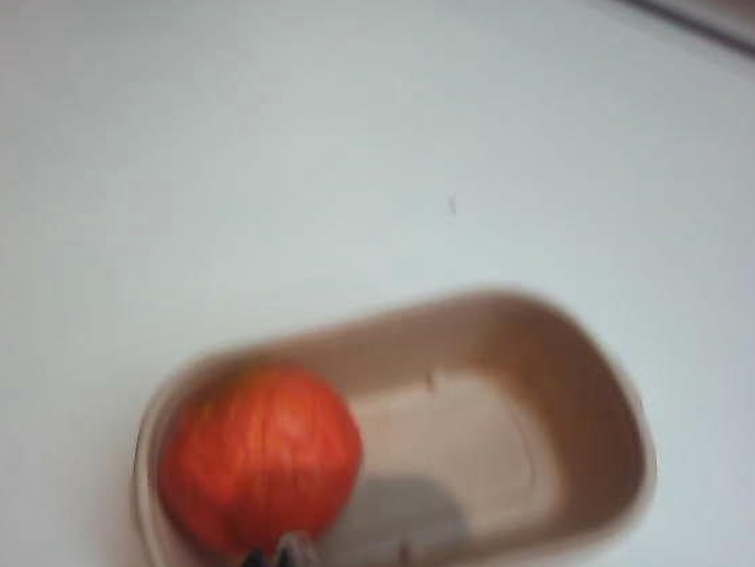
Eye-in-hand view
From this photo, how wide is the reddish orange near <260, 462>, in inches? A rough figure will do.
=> 3
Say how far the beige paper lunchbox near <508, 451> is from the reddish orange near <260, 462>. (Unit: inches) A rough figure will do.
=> 5
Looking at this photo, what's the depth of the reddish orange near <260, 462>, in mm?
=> 211
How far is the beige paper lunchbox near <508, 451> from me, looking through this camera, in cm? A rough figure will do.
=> 28
